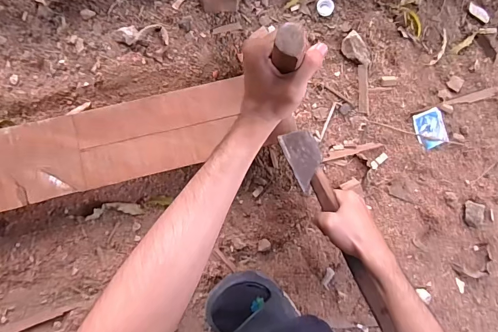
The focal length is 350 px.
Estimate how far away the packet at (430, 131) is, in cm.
63.9
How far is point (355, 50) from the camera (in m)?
0.613
